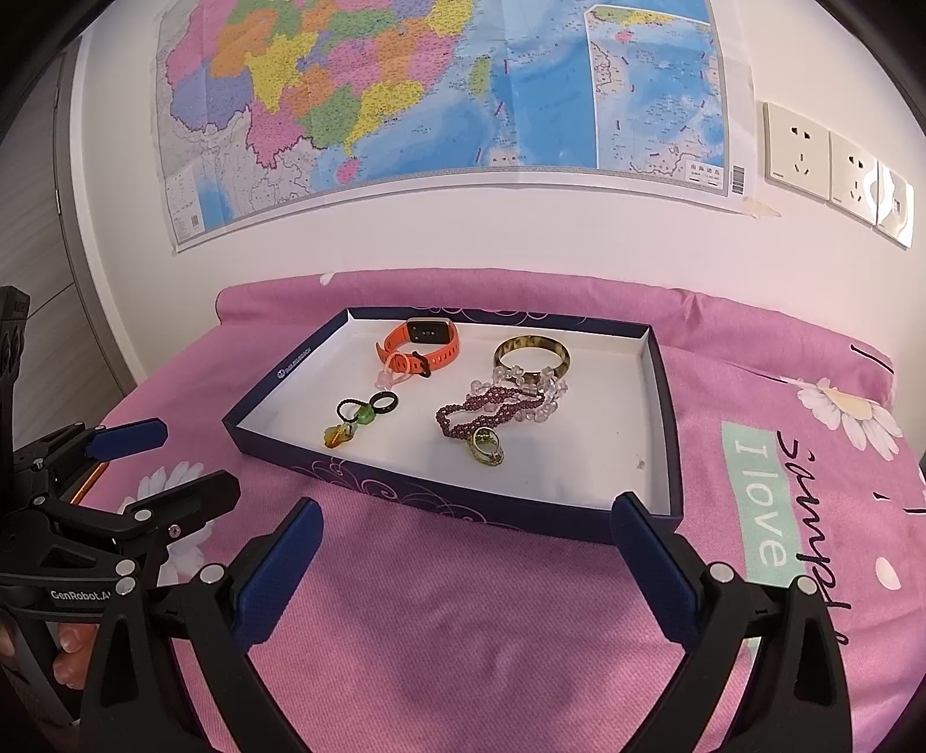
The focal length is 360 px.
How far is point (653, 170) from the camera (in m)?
0.246
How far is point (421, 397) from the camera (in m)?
0.266
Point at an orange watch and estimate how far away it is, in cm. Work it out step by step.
Pixel: (426, 331)
Edges: (387, 367), (454, 325)
Span in the image = √((454 − 387)² + (367 − 325)²) = 79 px
Real span ≈ 7.0 cm
Distance = focal length × real span / span in the image = 360 × 7.0 / 79 = 31.9 cm
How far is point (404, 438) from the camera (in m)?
0.234
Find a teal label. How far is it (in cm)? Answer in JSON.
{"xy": [750, 450], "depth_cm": 18.5}
